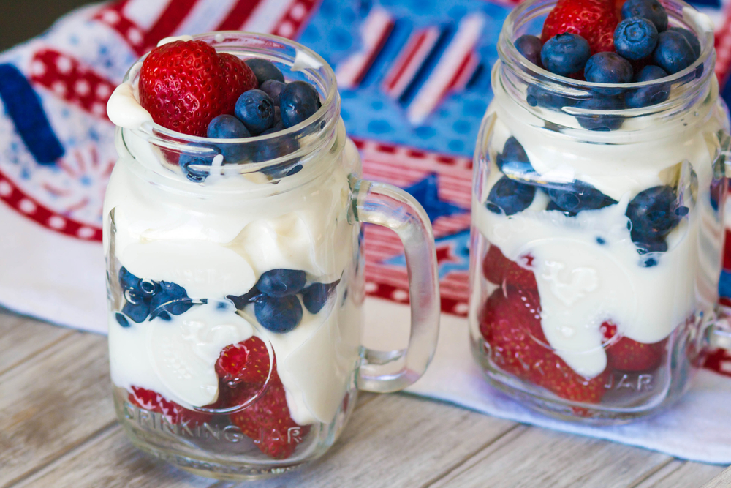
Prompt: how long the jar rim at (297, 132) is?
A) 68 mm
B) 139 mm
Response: A

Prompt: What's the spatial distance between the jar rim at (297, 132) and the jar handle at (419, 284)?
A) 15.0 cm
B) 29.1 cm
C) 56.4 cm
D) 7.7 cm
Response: D

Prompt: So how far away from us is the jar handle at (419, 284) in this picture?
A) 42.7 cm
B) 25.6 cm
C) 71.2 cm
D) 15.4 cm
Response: A

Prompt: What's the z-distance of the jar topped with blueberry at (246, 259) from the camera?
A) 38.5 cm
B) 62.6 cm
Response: A

